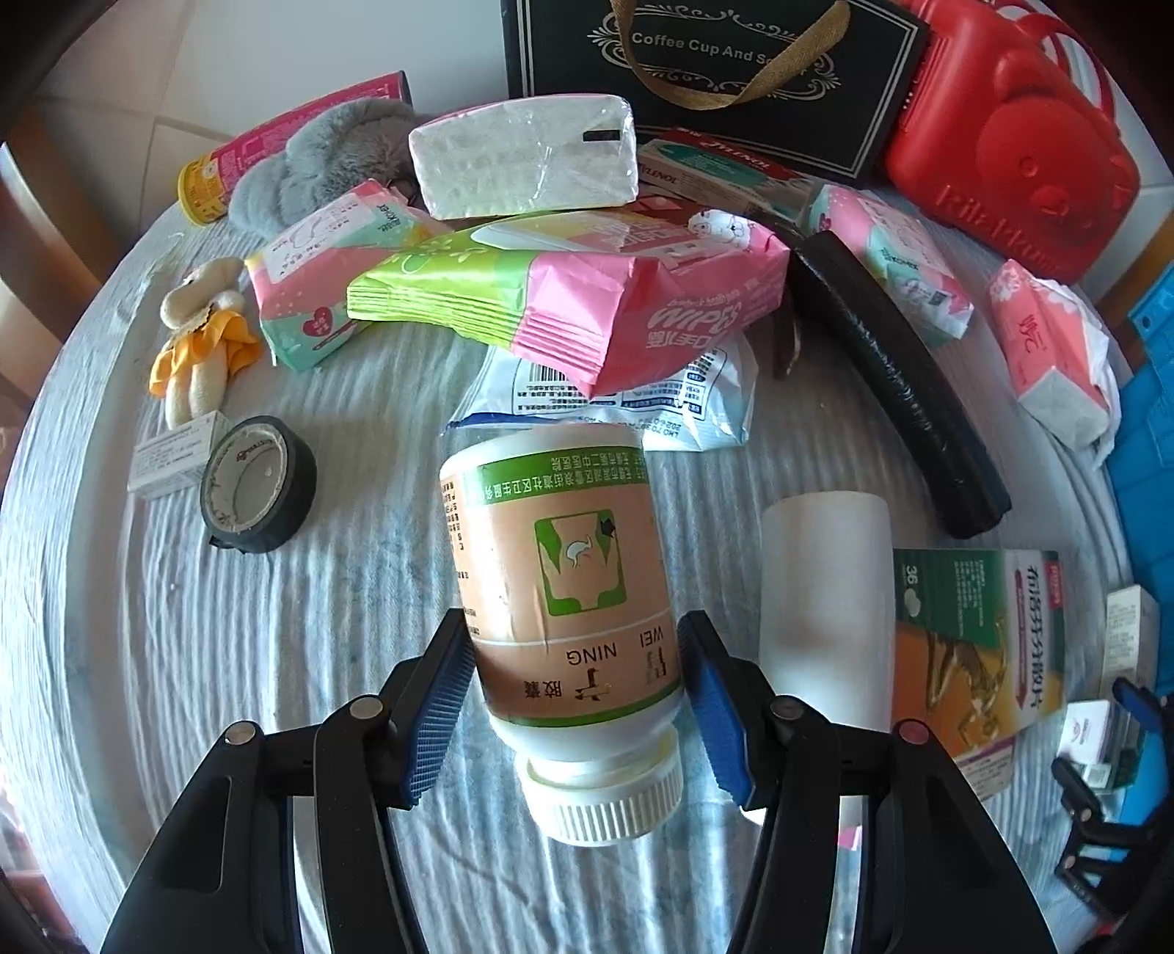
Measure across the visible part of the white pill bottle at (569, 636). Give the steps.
True span ≈ 4.5 cm
Edge pixels: (474, 654), (671, 617)
Span in the image = √((671 - 474)² + (654 - 617)²) = 200 px
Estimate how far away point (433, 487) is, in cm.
16.5
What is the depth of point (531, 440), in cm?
9.1
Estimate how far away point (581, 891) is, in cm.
11.7
